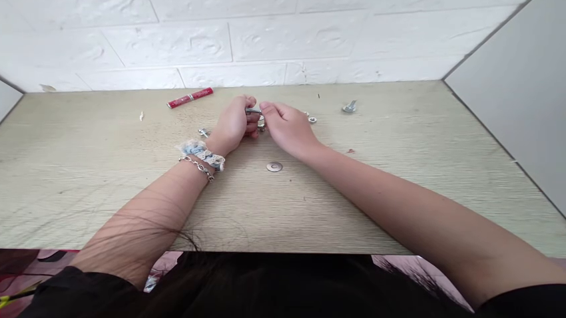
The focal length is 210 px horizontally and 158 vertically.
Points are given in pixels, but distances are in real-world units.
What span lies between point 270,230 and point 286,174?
109mm

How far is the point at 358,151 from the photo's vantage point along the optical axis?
1.168ft

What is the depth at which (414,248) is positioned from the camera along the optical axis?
0.243 m

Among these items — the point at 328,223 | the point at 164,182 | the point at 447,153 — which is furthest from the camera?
the point at 447,153

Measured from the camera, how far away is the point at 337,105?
1.399ft

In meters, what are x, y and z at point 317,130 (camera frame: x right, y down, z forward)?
(0.054, -0.061, 0.380)

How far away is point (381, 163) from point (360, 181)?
0.099 meters

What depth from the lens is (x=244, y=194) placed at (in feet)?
0.923

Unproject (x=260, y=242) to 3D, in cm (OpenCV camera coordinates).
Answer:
(-2.6, 13.1, 24.0)

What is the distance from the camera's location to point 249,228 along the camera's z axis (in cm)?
24.9

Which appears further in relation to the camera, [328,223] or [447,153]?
[447,153]

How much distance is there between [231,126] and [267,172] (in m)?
0.097

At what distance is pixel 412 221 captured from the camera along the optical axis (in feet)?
0.759

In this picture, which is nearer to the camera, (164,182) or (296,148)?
(164,182)

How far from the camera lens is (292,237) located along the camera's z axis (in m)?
0.249

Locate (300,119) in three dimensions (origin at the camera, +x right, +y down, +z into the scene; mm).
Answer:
(20, -68, 301)

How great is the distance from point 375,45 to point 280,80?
160 mm

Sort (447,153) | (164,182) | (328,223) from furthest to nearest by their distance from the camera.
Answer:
(447,153)
(328,223)
(164,182)

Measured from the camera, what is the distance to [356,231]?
0.876 feet

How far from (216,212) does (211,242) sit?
4.8 cm

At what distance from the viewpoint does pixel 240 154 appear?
326mm

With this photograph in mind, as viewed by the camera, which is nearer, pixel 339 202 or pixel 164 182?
pixel 164 182

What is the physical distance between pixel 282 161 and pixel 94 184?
0.947 feet
